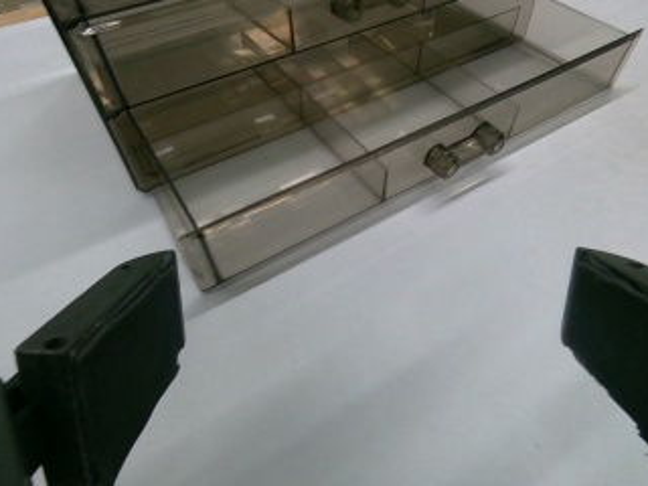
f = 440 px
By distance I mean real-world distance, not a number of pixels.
What is the direct line distance between the spot at 274,25 and the spot at 262,432?
Answer: 14.9 cm.
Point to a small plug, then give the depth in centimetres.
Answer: No small plug visible.
